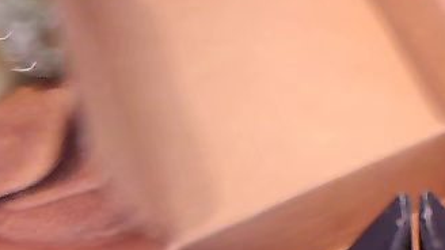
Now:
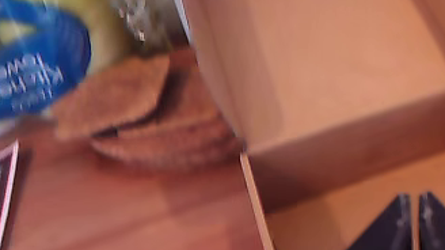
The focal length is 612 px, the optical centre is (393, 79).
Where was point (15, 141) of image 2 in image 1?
out of view
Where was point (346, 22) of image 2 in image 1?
[292, 48]
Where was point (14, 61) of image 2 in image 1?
out of view
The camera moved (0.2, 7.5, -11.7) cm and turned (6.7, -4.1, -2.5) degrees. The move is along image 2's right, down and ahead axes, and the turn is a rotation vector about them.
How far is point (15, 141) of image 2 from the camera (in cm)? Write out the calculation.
Match in image 1: out of view, so can't triangulate
Estimated depth ~ 60.0 cm
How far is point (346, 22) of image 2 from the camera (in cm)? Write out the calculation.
Match in image 1: (292, 48)
Lens distortion: small
With the camera's turn undone = (292, 48) rotated by (-6.7, 4.1, 2.5) degrees = (336, 116)
Parallax in y = 116 - 22 = 94 px
Pixels from centre = 116 - 79 = 37 px
Depth = (focal length * move down - pixels from centre * move ahead) / parallax = (612 * 7.5 - 37 * (-11.7)) / 94 = (4590 - (-432.9)) / 94 = 5022.9 / 94 = 53.4 cm
